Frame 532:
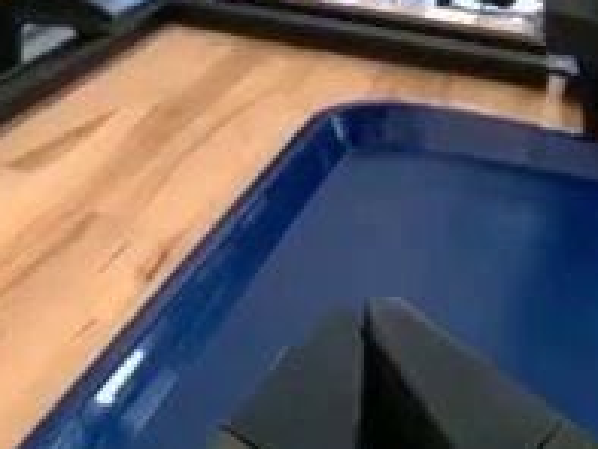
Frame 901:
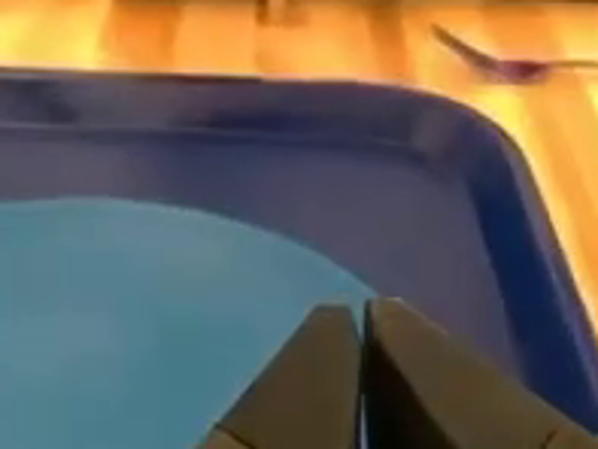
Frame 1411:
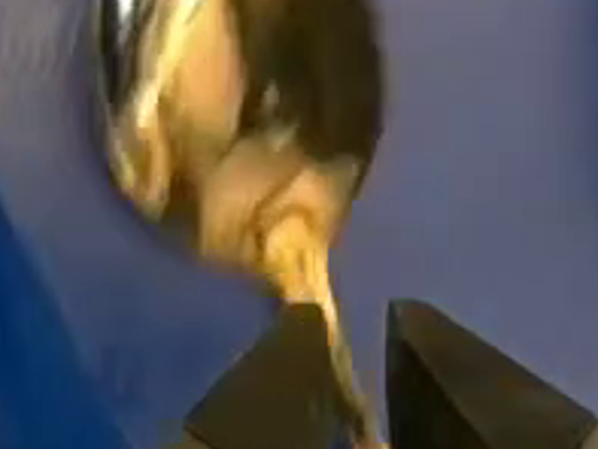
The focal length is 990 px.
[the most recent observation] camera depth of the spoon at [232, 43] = 0.123 m
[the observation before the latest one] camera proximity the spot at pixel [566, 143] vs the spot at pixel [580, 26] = The spot at pixel [566, 143]
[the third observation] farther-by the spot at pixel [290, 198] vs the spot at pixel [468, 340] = 0.033 m
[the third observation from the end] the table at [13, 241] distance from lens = 0.455 m
